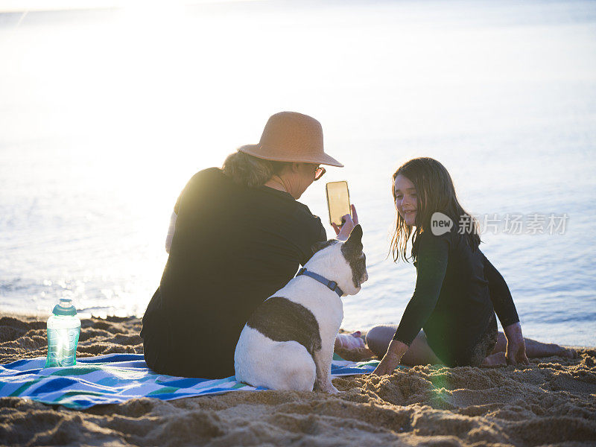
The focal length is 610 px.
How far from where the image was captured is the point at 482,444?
2883mm

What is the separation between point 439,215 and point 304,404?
6.37ft

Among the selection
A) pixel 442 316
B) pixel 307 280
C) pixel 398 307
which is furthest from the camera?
pixel 398 307

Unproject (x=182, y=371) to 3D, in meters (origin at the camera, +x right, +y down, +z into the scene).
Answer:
(-0.81, 1.03, 4.23)

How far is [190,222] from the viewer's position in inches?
159

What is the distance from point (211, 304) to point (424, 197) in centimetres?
187

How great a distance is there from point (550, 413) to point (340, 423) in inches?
50.5

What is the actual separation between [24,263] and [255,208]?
8309 mm

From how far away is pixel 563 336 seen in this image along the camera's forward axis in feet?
24.1

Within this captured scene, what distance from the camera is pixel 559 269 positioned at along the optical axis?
9.20m

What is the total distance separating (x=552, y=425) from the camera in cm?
310

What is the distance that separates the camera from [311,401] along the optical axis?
3449mm

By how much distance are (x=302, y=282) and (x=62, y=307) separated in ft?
6.22

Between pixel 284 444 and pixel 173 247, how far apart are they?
5.80 feet

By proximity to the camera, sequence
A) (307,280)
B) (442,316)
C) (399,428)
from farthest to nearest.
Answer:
(442,316) > (307,280) > (399,428)

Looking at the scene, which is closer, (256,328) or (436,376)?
(256,328)

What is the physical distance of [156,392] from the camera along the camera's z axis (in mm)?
3783

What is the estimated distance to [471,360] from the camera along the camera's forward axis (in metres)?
4.84

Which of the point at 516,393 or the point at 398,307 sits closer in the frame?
the point at 516,393

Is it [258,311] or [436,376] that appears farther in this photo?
[436,376]

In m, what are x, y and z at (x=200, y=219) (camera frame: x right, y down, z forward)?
(-0.65, -0.03, 4.02)

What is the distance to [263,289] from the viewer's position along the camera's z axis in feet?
13.5

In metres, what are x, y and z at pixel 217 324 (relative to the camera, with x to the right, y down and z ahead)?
(-0.54, 0.67, 4.06)
